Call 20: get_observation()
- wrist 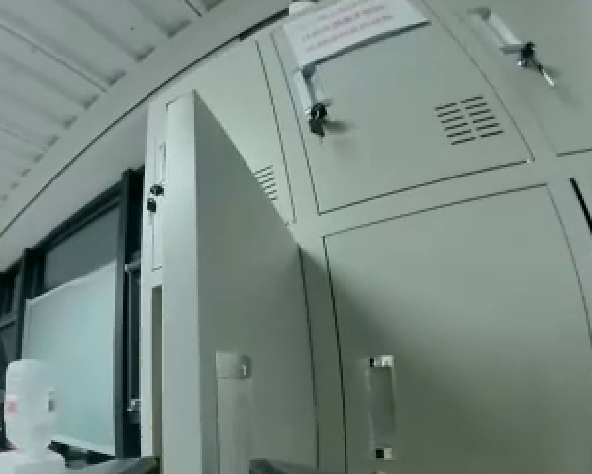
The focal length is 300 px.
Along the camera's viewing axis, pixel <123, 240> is 1.61 m out.
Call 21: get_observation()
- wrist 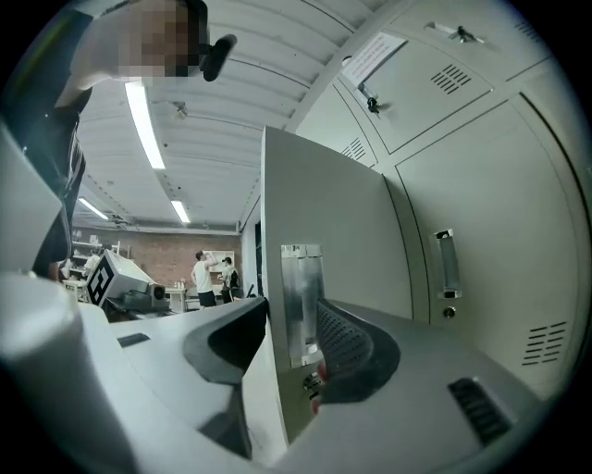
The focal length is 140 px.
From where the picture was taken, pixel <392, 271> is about 0.16 m away.
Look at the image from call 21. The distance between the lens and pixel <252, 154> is 1.98 m.
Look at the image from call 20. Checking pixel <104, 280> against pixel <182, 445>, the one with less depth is pixel <182, 445>.
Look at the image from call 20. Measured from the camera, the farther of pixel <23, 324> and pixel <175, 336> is pixel <23, 324>.
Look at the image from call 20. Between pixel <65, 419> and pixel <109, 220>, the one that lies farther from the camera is pixel <109, 220>.
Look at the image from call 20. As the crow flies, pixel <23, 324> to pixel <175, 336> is 3.24 m.
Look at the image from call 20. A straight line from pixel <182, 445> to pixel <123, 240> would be 1.81 m long.
